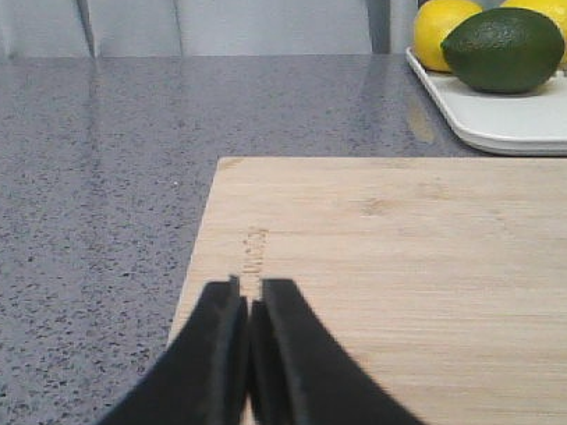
the spot at pixel (381, 145) distance from viewpoint (meters) = 0.45
the spot at pixel (390, 244) depth (meters) = 0.29
d_depth(the spot at pixel (159, 55), the spot at pixel (426, 220)) (meters) = 0.36
the spot at pixel (123, 225) distance from the spot at pixel (424, 107) (meters) = 0.27
real distance the spot at pixel (159, 55) to the spot at pixel (426, 220) (meters) = 0.44
the spot at pixel (109, 21)-the spot at pixel (123, 225) closer to camera = spot at pixel (123, 225)
